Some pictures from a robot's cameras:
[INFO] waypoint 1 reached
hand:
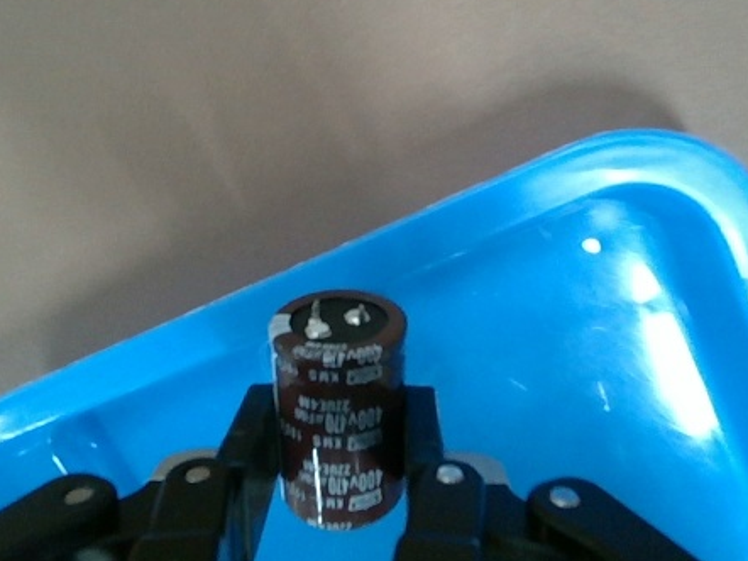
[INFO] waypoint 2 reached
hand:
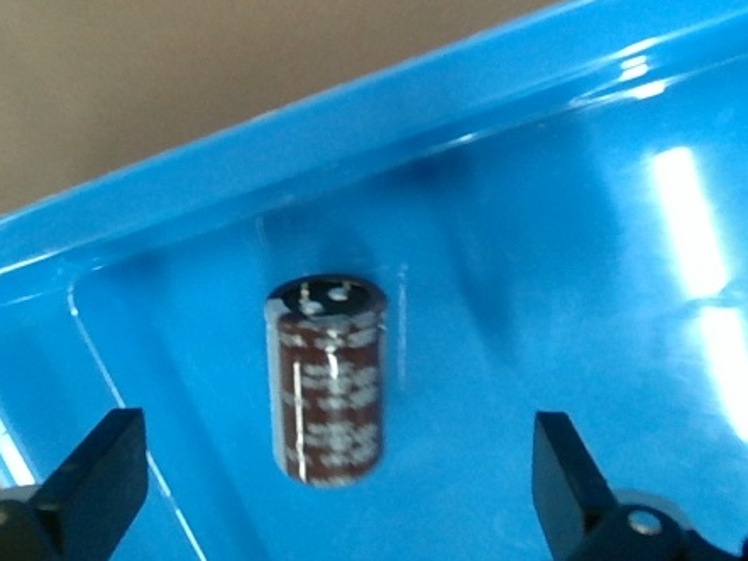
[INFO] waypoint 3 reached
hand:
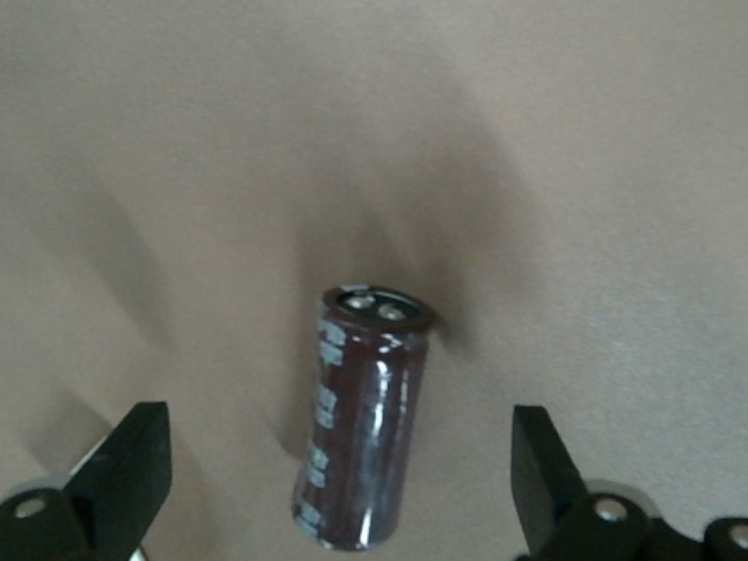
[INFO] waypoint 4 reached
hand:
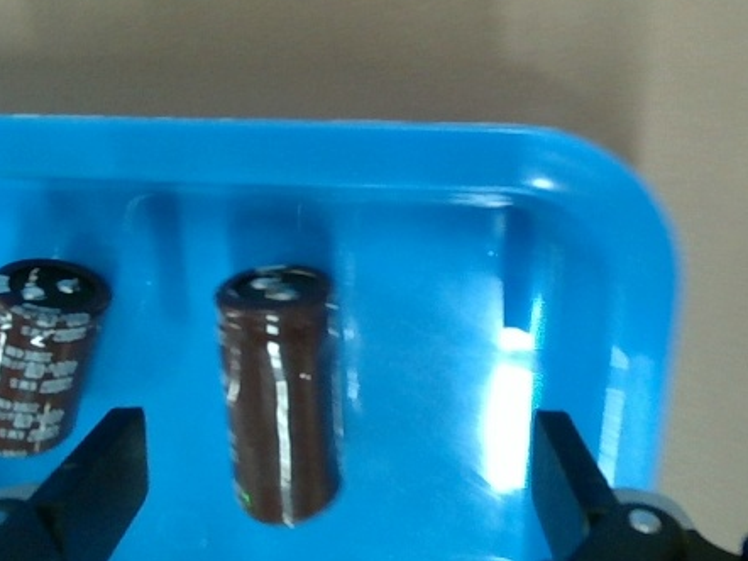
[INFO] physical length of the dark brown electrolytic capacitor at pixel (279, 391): 0.067 meters.
